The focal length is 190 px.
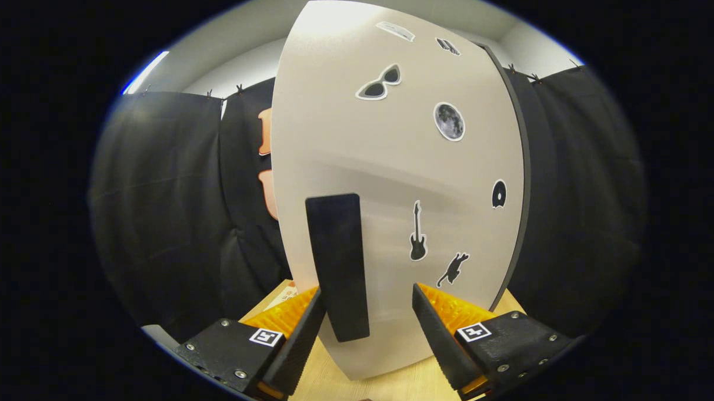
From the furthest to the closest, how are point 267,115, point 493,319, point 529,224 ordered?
point 267,115 > point 529,224 > point 493,319

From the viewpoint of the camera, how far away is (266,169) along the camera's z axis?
826mm

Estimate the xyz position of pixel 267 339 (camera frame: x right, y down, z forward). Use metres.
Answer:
(-0.043, 0.074, 0.059)

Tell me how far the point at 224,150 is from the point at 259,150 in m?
0.27

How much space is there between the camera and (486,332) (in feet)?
0.17

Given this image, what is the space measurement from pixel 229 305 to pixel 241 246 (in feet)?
1.33

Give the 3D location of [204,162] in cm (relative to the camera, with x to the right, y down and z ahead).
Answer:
(-83.4, -24.8, 79.3)

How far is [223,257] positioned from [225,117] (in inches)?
36.61

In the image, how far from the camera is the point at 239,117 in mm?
853

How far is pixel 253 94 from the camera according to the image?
2.765 feet

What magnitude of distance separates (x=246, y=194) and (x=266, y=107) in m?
0.53

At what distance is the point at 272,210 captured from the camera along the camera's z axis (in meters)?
0.84

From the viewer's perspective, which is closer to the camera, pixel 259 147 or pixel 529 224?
pixel 529 224

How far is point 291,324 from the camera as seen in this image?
0.08m

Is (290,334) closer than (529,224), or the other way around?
(290,334)

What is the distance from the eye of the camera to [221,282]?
2.414 ft

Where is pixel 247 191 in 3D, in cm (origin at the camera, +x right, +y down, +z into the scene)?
(-55.0, -6.0, 85.7)

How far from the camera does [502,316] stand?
0.195 ft

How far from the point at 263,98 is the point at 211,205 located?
71.3 cm

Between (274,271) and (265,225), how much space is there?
11.73 inches

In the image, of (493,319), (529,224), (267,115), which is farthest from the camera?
(267,115)

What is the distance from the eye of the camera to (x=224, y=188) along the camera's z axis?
84.4 cm
